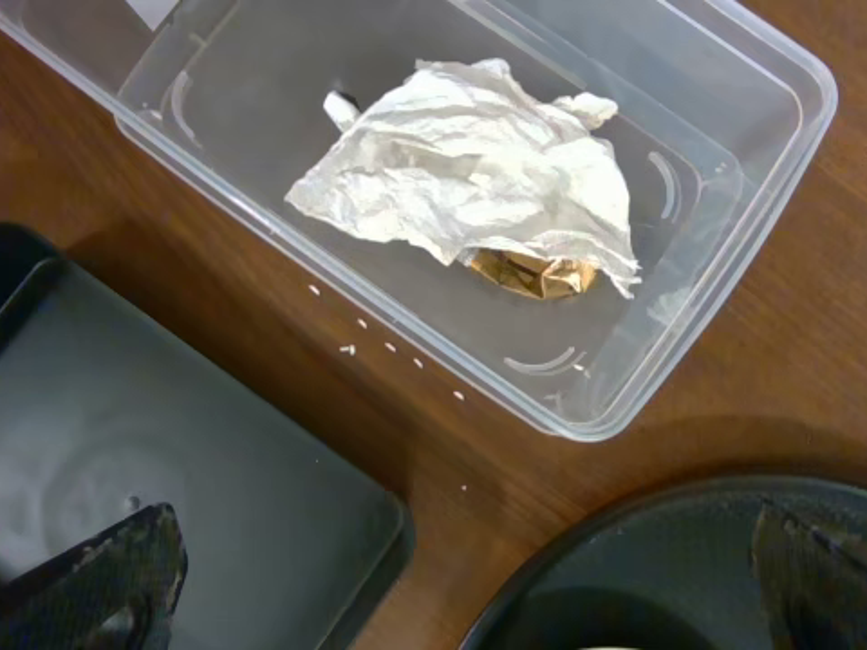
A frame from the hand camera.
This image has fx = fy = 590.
Distance from the claw tips to the brown-and-gold wrapper scrap is estimated at 0.215 metres.
